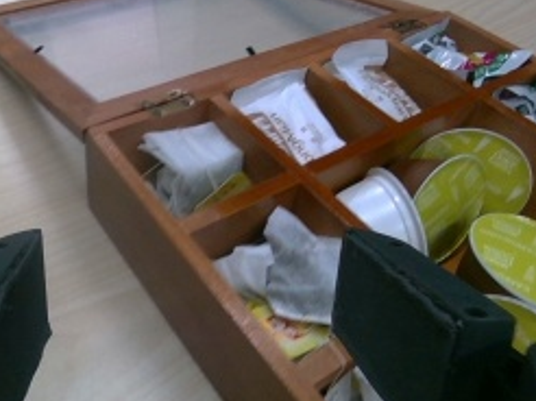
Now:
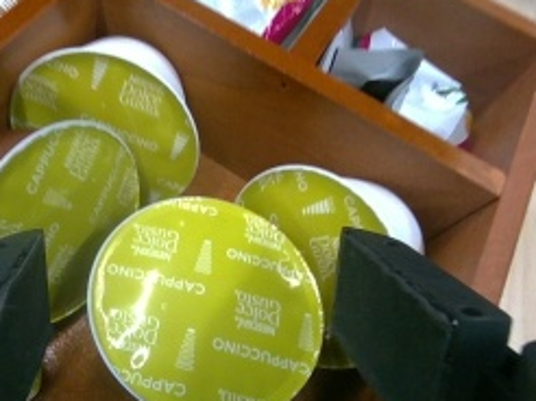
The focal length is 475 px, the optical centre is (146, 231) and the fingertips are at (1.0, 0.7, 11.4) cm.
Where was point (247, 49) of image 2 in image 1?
out of view
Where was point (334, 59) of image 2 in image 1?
out of view
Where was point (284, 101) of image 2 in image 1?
out of view
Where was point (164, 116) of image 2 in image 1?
[513, 175]
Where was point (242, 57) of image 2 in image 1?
out of view
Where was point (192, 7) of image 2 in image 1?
out of view
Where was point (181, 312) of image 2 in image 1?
[525, 258]
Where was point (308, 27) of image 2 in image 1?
out of view
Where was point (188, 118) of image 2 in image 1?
[529, 178]
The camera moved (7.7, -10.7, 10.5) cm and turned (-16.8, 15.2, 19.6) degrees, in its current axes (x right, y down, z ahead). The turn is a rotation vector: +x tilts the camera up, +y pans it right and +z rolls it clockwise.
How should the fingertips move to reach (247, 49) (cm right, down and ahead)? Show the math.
Same point in image 1: out of view, so can't triangulate
Depth by eye ≈ 12.3 cm
Right of the camera = (x - centre x) * depth / focal length = (247 - 146) * 12.3 / 475 = 2.6 cm
Down from the camera = (y - centre y) * depth / focal length = (49 - 231) * 12.3 / 475 = -4.7 cm
Offset = (right, down, depth) - fingertips = (2.6, -4.7, 12.3) - (1.0, 0.7, 11.4) = (1.6, -5.4, 0.9) cm
Between the fingers? no
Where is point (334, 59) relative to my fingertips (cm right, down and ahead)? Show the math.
Same point in image 1: out of view, so can't triangulate
Depth by eye ≈ 12.4 cm
Right of the camera = (x - centre x) * depth / focal length = (334 - 146) * 12.4 / 475 = 4.9 cm
Down from the camera = (y - centre y) * depth / focal length = (59 - 231) * 12.4 / 475 = -4.5 cm
Offset = (right, down, depth) - fingertips = (4.9, -4.5, 12.4) - (1.0, 0.7, 11.4) = (3.9, -5.2, 1.0) cm
Between the fingers? no
